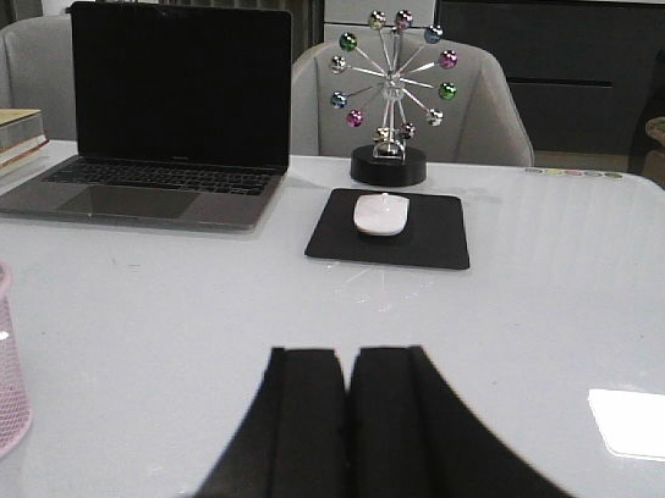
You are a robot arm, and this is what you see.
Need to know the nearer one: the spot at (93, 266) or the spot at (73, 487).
the spot at (73, 487)

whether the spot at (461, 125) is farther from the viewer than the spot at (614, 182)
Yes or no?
yes

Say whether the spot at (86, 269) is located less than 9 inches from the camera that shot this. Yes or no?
no

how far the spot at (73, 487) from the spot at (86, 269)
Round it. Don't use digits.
eleven inches

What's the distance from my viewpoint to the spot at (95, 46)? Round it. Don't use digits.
thirty-two inches

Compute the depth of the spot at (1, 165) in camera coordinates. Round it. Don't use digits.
thirty inches

